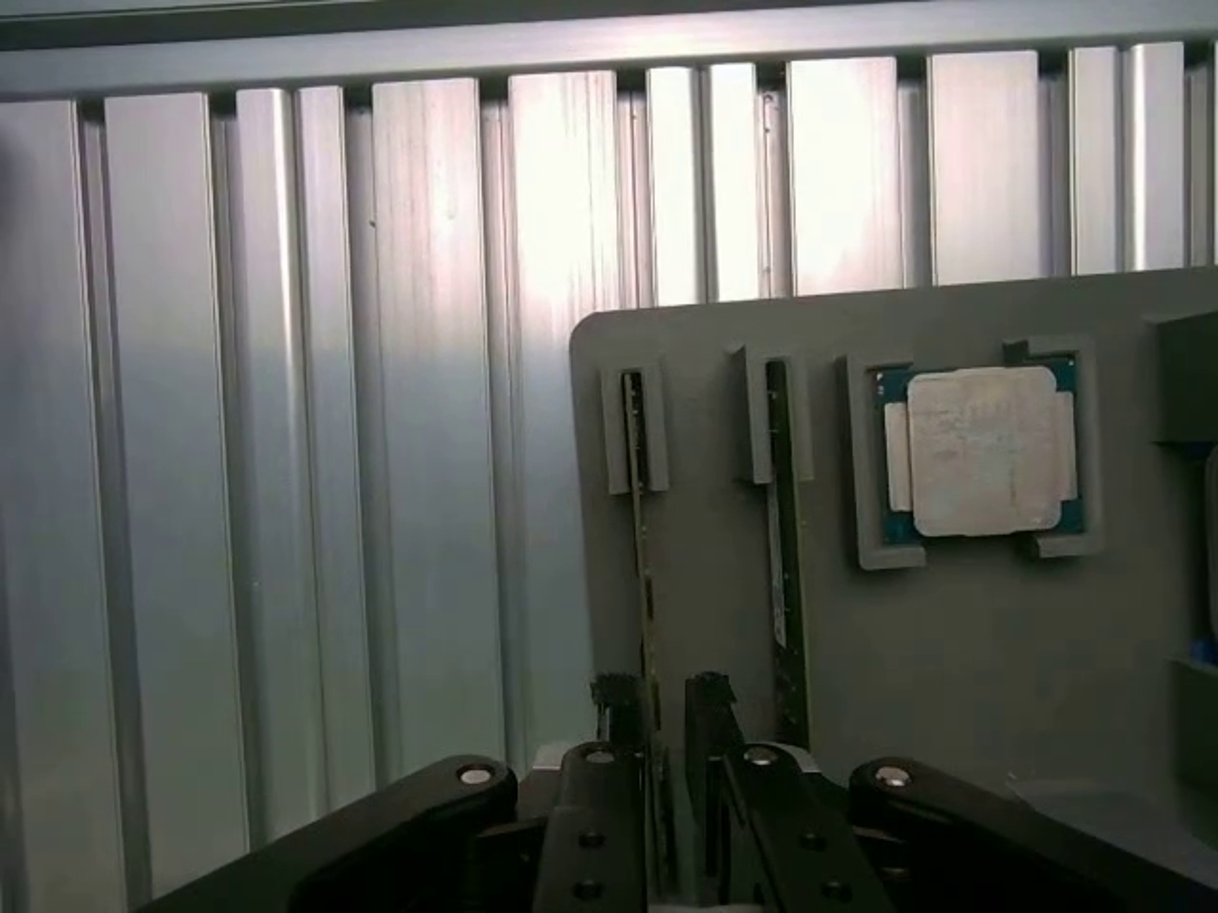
Q1. Let's figure out how wide the square silver processor is.
(A) 4.0 cm (B) 6.7 cm
A1. A

Q2. Measure the straight-line distance from the square silver processor at (x=981, y=451) to the gray tray at (x=952, y=666).
(A) 12.8 cm (B) 6.2 cm
A2. B

